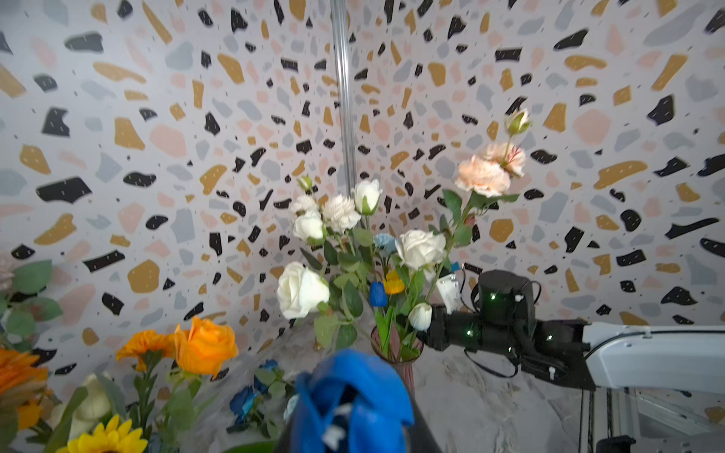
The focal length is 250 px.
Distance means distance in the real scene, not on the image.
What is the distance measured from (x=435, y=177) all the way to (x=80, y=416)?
2.509ft

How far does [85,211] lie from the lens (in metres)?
0.428

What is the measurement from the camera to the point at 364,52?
757 millimetres

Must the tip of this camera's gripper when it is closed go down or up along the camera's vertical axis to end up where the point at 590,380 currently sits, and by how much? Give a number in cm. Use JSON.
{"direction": "down", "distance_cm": 11.8}

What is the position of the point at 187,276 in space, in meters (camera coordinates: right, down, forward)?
(-0.386, 0.087, 0.575)

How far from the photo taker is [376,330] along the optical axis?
48.3 centimetres

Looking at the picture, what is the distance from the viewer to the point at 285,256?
2.558ft

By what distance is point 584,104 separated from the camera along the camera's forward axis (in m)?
0.500

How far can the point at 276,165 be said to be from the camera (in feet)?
2.293

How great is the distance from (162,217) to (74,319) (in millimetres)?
211

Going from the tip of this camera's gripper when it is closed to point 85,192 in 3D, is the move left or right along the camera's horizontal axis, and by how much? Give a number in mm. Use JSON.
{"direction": "left", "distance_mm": 458}

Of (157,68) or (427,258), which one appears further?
(157,68)

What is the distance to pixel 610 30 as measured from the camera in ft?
1.473

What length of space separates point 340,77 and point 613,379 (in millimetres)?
870

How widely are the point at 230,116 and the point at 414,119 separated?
478 millimetres

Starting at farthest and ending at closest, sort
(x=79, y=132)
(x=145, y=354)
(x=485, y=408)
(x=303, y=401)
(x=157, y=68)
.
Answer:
(x=485, y=408)
(x=157, y=68)
(x=79, y=132)
(x=145, y=354)
(x=303, y=401)

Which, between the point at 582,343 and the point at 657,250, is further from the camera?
the point at 657,250

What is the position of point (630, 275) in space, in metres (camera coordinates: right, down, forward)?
(0.573, 0.077, 0.531)

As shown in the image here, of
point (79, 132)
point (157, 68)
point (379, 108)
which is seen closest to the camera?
point (79, 132)

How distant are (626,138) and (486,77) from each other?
292 mm

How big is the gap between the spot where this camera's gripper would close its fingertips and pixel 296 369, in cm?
68.8

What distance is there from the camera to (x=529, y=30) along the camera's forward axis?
517 millimetres

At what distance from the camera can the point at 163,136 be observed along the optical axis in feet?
1.621

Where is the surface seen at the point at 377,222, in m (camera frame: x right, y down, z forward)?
(0.069, -0.043, 0.915)

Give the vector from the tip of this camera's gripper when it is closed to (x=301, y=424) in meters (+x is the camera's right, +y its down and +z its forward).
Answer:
(-0.015, -0.005, -0.030)

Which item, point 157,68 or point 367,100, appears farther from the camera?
point 367,100

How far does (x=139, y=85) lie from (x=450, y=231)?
59.8 centimetres
